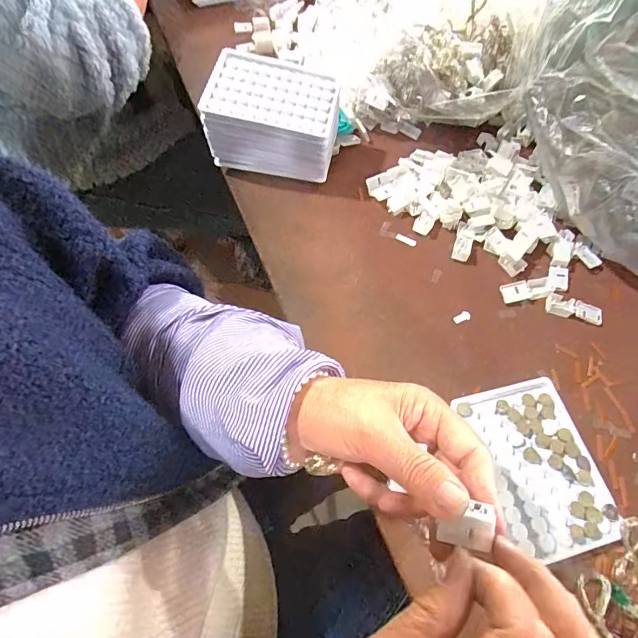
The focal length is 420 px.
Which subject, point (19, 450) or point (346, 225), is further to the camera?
point (346, 225)

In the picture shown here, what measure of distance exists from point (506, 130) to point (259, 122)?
1.059 ft

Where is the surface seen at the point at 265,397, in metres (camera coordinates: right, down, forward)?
(-0.028, 0.046, 0.250)

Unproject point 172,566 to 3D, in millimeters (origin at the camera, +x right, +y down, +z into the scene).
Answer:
(-91, 159, 285)

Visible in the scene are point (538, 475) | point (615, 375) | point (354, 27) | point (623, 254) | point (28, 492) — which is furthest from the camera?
point (354, 27)

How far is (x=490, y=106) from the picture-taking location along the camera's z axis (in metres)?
0.453

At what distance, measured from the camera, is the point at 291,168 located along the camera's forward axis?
0.488 metres

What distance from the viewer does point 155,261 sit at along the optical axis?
0.375 m

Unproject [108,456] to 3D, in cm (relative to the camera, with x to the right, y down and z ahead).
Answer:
(-10.8, 7.3, 23.9)

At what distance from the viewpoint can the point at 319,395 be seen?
0.247m

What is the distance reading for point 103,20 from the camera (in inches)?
22.73

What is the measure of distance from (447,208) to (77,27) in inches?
19.76

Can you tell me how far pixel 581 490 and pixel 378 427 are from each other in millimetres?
195

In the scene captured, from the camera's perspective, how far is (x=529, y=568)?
169 millimetres

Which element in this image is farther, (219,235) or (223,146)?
(219,235)

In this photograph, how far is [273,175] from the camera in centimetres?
50.6

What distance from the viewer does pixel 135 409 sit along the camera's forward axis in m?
0.256

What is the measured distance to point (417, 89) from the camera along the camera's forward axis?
0.485m

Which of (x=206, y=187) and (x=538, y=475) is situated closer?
(x=538, y=475)

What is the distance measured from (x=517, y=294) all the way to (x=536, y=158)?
0.679 ft

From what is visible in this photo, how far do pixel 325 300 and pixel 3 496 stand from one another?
0.921ft

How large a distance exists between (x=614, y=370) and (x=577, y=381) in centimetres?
4.0

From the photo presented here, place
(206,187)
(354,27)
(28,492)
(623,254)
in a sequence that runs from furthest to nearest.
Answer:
1. (206,187)
2. (354,27)
3. (623,254)
4. (28,492)
